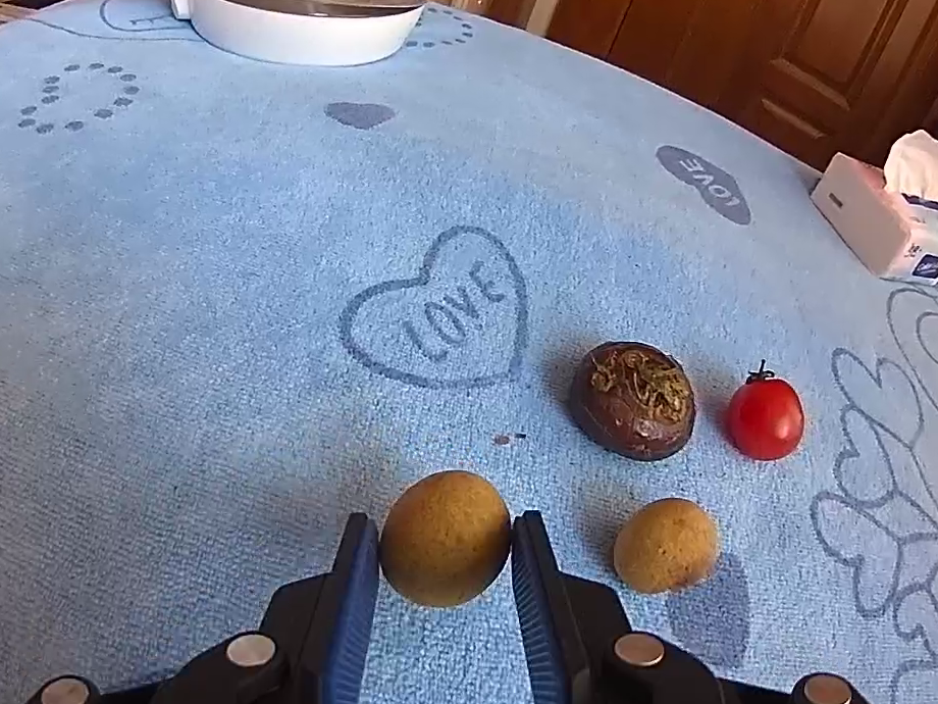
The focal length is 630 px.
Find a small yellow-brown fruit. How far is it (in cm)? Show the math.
Location: (448, 528)
Opposite edges: (445, 471), (445, 606)
Size in the image = 606 - 471 = 135 px
Real size ≈ 2.7 cm
Distance = focal length · real size / size in the image = 630 · 2.7 / 135 = 12.6 cm
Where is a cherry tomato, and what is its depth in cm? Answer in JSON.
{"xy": [765, 421], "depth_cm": 19.3}
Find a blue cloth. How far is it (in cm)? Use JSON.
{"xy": [56, 362], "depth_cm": 14.7}
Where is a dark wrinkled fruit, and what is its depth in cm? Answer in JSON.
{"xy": [629, 394], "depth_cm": 17.8}
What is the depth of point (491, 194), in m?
0.258
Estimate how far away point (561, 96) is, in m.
0.364
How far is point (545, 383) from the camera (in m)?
0.197
